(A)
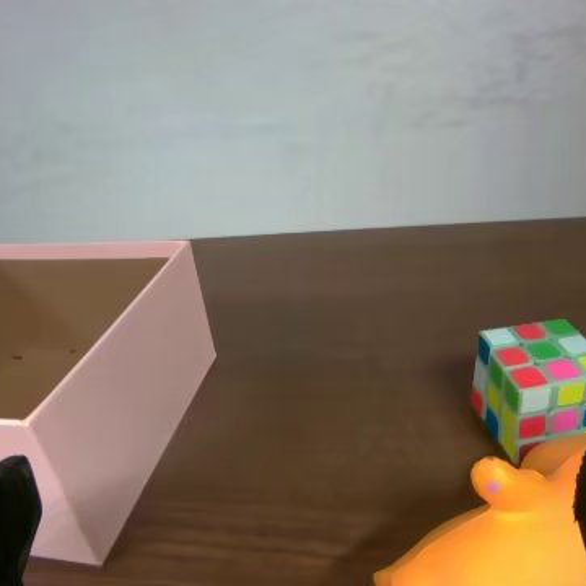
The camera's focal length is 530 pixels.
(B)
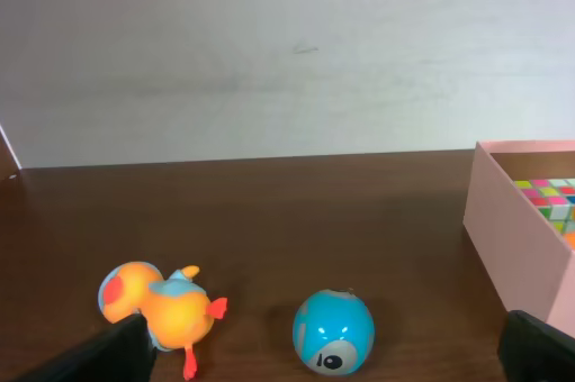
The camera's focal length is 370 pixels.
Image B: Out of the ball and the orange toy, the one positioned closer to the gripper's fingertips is the ball.
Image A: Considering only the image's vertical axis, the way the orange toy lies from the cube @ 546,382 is down.
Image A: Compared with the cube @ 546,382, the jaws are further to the left in the image.
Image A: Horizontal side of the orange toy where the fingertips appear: left
